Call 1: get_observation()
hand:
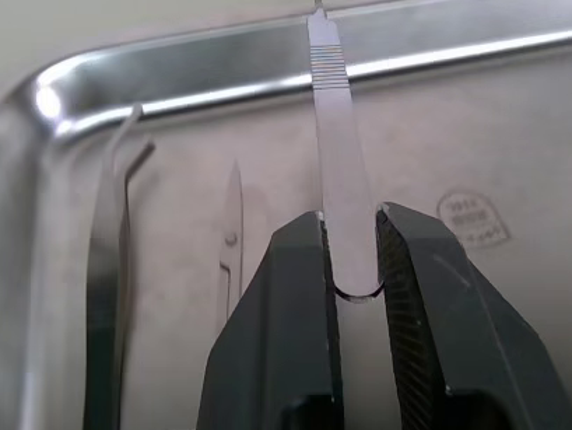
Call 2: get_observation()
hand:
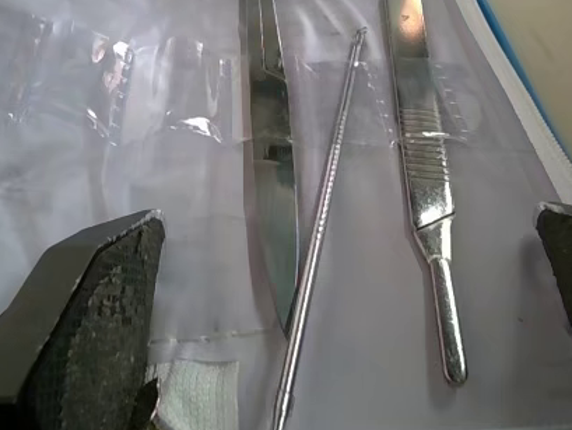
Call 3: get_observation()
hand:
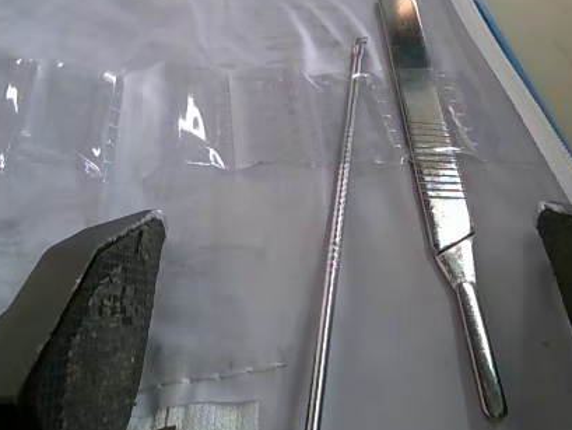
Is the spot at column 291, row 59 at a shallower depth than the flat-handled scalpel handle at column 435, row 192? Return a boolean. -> false
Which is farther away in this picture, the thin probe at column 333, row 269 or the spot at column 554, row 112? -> the spot at column 554, row 112
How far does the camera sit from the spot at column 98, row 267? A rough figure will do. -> about 7 centimetres
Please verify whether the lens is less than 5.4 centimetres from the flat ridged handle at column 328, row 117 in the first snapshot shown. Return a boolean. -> false
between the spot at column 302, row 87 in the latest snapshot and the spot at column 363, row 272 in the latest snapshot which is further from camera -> the spot at column 302, row 87 in the latest snapshot
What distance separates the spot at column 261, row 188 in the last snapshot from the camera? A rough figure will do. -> about 10 centimetres
